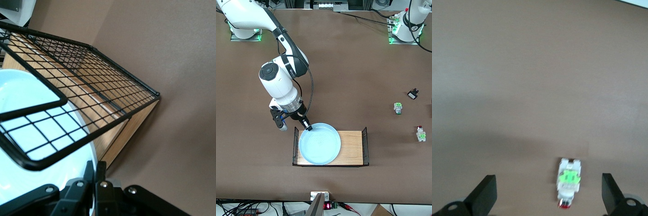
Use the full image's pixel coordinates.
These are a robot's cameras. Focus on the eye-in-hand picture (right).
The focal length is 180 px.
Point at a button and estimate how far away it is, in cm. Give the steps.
Pixel: (568, 182)
Edges: (564, 208), (571, 161)
Span in pixels = √((571 - 564)² + (208 - 161)²) = 48 px
Real span ≈ 8.1 cm
Depth = focal length × real span / span in pixels = 180 × 8.1 / 48 = 30.4 cm
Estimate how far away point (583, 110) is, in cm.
32.8
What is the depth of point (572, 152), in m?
0.329
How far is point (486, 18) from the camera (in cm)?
30.5
